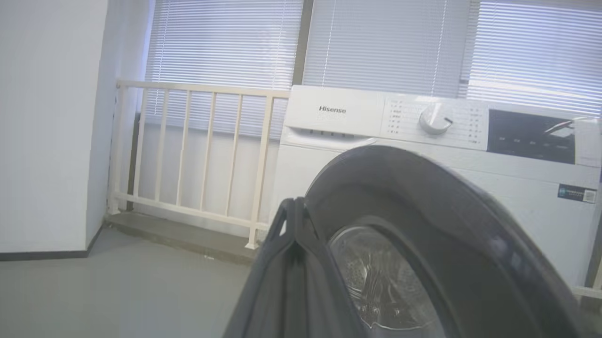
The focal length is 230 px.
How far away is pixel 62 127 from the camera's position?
1.05m

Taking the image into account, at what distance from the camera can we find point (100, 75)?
43.16 inches

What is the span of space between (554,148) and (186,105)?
148.9 centimetres

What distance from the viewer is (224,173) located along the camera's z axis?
1.33 meters

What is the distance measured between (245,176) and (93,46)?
94.7cm

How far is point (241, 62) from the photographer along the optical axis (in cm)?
133.1

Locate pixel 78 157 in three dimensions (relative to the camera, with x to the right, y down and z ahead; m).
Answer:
(-1.044, -0.036, 1.089)

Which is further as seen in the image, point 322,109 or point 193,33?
point 193,33

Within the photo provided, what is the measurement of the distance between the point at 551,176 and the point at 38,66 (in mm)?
1747

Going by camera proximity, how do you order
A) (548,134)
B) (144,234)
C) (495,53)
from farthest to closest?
(144,234) → (495,53) → (548,134)

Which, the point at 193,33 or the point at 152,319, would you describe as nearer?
the point at 152,319

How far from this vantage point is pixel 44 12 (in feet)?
3.16

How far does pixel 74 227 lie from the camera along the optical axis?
110.7 cm

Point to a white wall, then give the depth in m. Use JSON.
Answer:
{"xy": [47, 117], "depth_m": 1.032}

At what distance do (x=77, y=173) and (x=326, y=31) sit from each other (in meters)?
1.42

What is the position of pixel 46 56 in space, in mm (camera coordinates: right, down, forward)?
(-1122, -490, 989)

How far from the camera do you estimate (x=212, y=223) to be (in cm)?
142.8

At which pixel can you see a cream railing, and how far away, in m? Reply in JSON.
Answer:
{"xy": [197, 155], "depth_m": 1.356}

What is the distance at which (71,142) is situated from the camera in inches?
42.27
